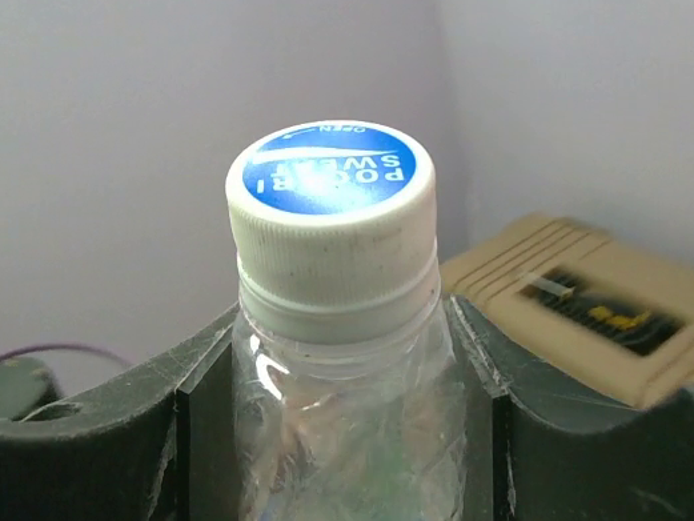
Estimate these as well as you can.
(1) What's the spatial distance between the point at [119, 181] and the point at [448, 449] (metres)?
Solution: 0.699 m.
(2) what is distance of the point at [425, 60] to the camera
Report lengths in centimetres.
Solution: 90.0 cm.
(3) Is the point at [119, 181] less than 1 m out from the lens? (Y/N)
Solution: Y.
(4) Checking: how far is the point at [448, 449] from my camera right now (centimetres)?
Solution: 10.9 cm.
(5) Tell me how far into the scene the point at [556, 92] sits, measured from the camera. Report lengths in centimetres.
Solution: 76.2 cm.
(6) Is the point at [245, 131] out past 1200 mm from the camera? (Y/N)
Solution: N.
